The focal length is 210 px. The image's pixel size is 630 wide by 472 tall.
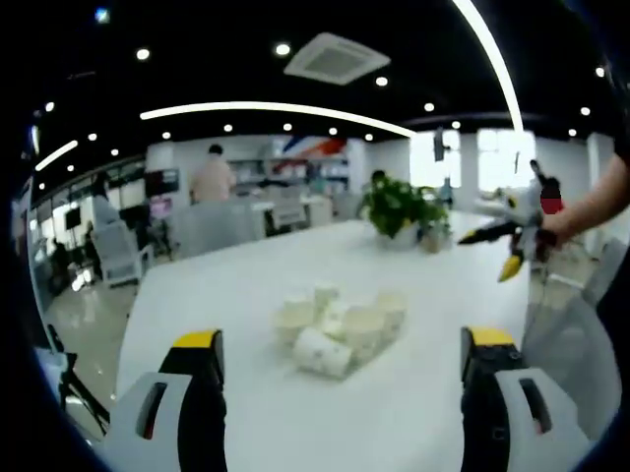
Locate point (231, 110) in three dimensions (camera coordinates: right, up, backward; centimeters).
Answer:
(-251.2, 317.4, -386.5)

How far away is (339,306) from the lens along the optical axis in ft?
1.295

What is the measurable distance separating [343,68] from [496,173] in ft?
14.276

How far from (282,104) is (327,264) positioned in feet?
11.738

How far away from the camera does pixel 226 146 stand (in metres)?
4.298

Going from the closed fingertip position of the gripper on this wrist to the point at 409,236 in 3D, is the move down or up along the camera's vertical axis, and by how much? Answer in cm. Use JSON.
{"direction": "up", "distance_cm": 7.5}

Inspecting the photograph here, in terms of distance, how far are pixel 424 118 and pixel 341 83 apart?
3009mm

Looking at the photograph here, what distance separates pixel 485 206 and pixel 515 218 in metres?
3.035

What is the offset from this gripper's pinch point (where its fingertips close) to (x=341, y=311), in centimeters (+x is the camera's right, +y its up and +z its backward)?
(1.2, -8.0, -25.6)

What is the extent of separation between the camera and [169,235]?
2.641m

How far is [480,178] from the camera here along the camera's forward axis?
4.211 metres

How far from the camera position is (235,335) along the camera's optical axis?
1.270ft

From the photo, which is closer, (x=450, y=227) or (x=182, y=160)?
(x=450, y=227)

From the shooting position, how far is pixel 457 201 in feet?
15.923

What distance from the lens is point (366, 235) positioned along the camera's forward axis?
1.128m

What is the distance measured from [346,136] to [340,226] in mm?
5706

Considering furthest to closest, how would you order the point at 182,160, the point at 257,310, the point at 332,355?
the point at 182,160 → the point at 257,310 → the point at 332,355

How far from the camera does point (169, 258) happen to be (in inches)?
105.92

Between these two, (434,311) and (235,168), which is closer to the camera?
(434,311)

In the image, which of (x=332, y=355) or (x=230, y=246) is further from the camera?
(x=230, y=246)

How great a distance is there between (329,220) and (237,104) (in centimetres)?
260.1

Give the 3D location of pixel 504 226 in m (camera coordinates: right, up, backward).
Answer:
(0.325, 0.030, -0.308)

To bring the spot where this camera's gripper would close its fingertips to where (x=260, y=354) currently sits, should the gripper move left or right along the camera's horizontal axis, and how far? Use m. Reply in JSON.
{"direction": "left", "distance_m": 0.142}

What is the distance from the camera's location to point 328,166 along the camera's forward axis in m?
5.966

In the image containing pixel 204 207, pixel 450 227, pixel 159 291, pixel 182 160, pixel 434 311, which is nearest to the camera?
pixel 434 311

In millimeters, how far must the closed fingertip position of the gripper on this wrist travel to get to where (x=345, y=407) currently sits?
217

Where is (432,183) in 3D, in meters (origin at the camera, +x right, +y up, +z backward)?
(2.701, 1.643, -5.266)
